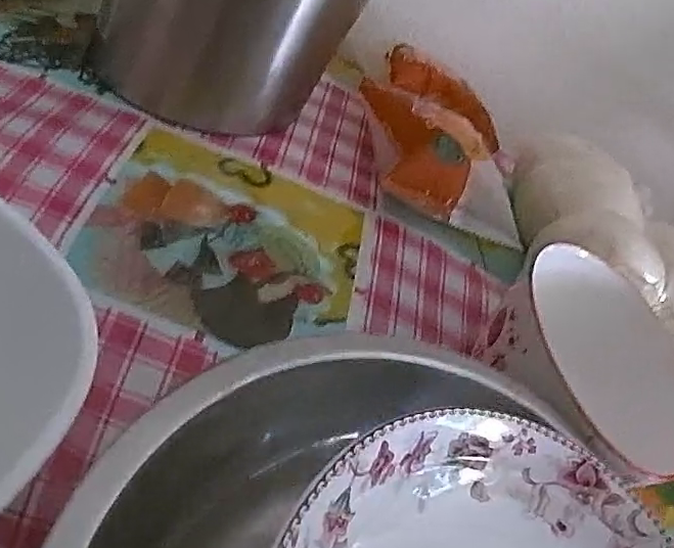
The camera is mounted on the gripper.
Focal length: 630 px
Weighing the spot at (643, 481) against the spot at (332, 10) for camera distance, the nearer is the spot at (643, 481).
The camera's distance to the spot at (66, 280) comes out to 14.2 cm.
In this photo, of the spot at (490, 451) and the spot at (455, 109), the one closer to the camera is the spot at (490, 451).
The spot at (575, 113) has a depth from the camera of 49.0 cm.
